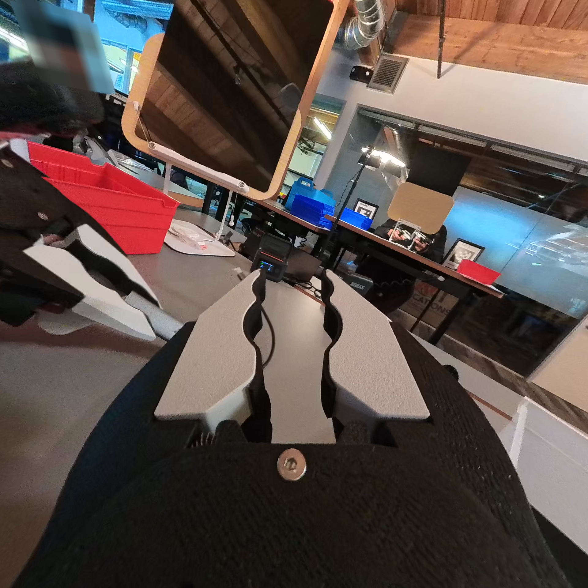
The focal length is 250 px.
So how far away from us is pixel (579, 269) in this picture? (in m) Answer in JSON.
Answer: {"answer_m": 2.835}
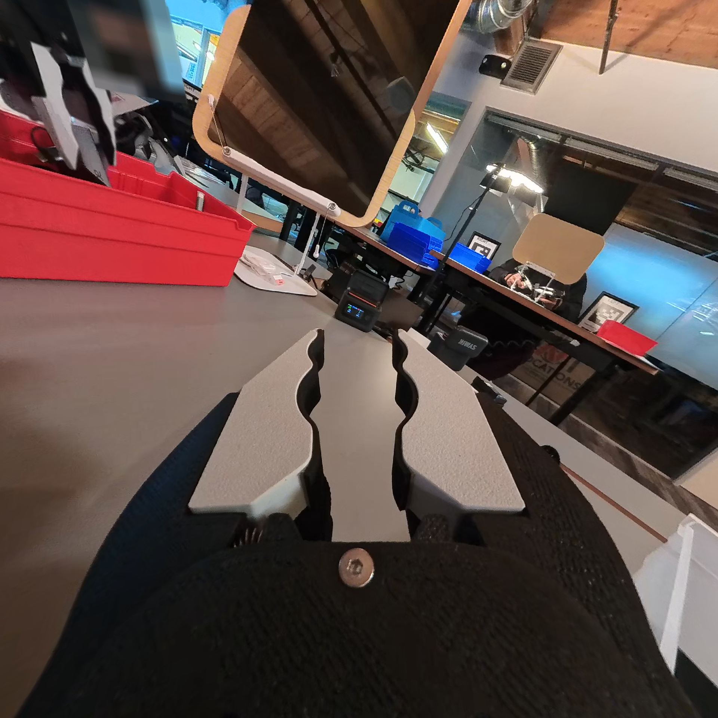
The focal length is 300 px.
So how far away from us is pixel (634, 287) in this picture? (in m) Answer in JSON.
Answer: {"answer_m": 2.994}
